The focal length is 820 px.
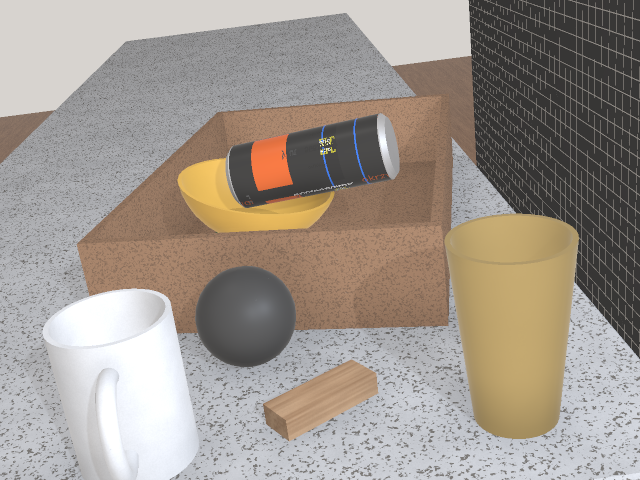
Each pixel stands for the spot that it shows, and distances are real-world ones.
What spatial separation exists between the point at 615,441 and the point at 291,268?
23.9 cm

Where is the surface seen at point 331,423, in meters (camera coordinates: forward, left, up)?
(0.480, -0.007, -0.107)

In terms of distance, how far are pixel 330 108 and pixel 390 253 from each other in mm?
384

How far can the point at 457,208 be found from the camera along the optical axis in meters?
0.777

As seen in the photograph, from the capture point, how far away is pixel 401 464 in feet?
1.439

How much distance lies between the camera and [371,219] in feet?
2.520

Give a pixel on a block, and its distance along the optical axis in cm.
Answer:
(320,399), 47.9 cm

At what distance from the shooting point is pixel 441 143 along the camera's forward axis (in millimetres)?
717

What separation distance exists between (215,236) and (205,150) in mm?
307

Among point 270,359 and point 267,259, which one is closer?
point 270,359

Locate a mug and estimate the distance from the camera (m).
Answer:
(134,379), 0.422 m

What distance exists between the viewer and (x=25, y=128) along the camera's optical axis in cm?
461.2

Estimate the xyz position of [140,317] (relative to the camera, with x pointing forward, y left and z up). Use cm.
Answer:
(47.5, 10.4, -4.5)

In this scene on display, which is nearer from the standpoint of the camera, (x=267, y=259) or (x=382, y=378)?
(x=382, y=378)

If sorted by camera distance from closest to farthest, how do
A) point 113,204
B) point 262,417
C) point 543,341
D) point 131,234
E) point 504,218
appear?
point 543,341 → point 504,218 → point 262,417 → point 131,234 → point 113,204

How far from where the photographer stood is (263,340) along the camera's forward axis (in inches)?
20.43

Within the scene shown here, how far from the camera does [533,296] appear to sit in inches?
15.94

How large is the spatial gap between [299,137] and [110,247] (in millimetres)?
171

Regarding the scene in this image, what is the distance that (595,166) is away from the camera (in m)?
1.464
